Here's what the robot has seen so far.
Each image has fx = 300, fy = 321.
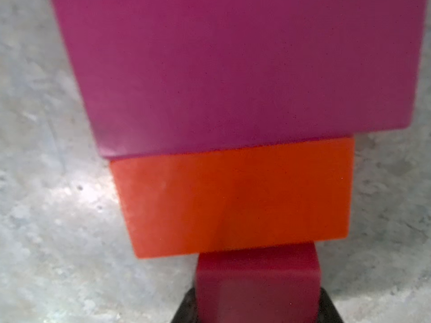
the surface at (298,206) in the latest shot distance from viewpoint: 7 cm
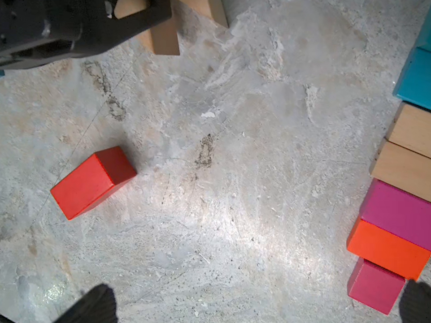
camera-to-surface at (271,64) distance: 22 cm
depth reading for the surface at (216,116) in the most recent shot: 24 cm
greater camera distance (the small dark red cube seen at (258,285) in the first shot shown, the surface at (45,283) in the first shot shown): the surface at (45,283) in the first shot shown
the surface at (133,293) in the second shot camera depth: 30 cm
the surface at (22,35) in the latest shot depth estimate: 13 cm
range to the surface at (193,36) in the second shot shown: 23 cm
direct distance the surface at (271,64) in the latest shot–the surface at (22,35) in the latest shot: 15 cm
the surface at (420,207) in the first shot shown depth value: 8 cm
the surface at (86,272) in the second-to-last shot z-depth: 10 cm
